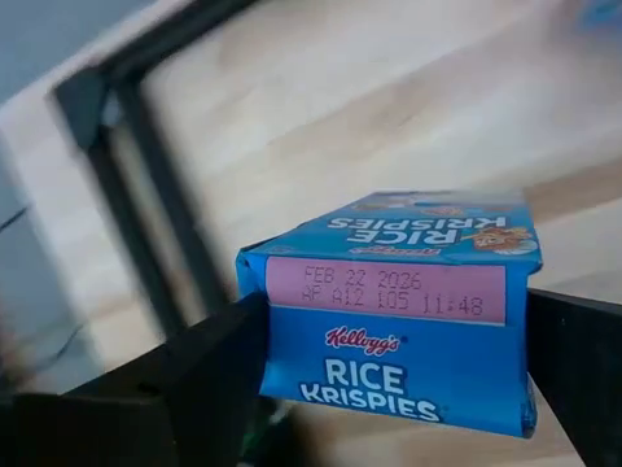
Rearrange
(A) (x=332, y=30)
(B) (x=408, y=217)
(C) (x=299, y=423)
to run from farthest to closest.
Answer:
(C) (x=299, y=423)
(A) (x=332, y=30)
(B) (x=408, y=217)

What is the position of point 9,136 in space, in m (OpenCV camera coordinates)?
(-0.279, -0.090, 0.416)

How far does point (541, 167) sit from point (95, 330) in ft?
1.385

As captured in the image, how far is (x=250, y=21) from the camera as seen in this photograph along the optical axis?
1.052ft

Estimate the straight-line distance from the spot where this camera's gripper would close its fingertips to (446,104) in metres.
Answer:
0.218

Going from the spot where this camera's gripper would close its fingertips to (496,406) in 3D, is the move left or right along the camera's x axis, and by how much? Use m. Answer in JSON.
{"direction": "right", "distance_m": 0.019}

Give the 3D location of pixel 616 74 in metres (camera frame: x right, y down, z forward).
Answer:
(0.190, -0.099, 0.242)

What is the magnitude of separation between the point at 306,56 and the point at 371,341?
26.6cm

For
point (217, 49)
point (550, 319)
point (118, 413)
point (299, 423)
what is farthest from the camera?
point (299, 423)

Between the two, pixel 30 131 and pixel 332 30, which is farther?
pixel 30 131

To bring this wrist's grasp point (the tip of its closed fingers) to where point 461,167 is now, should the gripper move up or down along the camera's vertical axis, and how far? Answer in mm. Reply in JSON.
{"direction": "up", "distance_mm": 66}

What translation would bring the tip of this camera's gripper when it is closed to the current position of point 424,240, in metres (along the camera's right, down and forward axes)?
(0.009, -0.018, 0.000)

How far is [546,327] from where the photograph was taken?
8.4 cm

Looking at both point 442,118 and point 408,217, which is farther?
point 442,118

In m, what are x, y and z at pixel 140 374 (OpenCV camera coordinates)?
(-0.026, 0.021, 0.066)

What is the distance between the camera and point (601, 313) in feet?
0.240

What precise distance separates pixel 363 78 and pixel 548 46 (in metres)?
0.123

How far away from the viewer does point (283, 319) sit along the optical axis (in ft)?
0.340

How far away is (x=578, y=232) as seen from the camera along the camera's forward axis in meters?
0.266

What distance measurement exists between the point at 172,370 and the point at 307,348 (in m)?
0.041

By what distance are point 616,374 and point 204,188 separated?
1.104 feet

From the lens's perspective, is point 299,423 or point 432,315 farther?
point 299,423

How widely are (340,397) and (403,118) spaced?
0.776ft

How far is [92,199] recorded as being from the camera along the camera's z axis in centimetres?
39.1

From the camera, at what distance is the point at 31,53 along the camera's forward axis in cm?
146.9

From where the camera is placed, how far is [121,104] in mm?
354

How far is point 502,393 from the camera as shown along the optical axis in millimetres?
85
